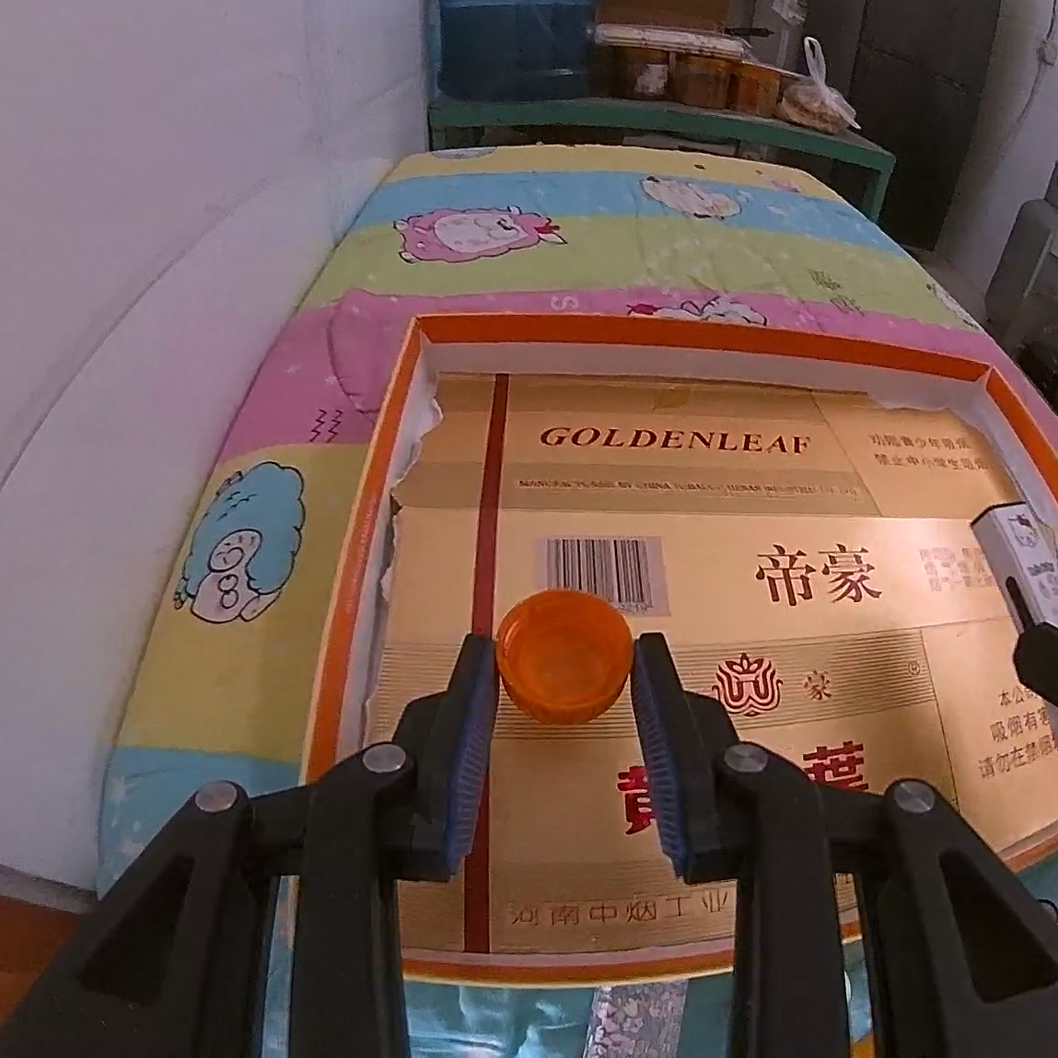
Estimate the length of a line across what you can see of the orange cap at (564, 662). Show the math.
Physical span ≈ 2.9 cm
Edges: (564, 590), (564, 724)
Span in pixels = 724 - 590 = 134 px
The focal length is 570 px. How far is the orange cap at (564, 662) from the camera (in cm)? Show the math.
Distance = focal length * physical span / span in pixels = 570 * 2.9 / 134 = 12.3 cm
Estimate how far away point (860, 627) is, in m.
0.169
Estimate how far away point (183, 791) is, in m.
0.124
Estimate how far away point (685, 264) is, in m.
0.342
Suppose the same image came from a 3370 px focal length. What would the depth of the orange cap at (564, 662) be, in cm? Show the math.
Distance = focal length * physical span / span in pixels = 3370 * 2.9 / 134 = 72.9 cm
